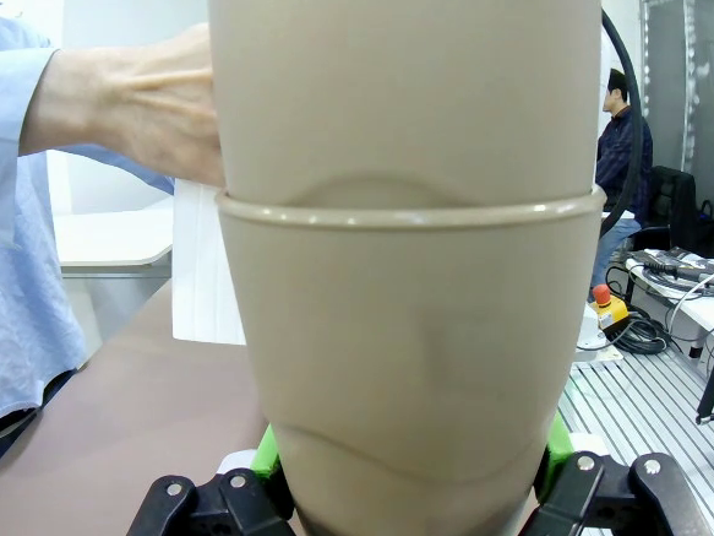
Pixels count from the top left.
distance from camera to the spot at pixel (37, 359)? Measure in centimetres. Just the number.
45
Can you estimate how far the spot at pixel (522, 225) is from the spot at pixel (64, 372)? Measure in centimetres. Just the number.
67
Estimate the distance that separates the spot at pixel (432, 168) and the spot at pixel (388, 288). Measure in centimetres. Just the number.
2
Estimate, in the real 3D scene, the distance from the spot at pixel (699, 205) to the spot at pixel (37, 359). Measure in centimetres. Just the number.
386
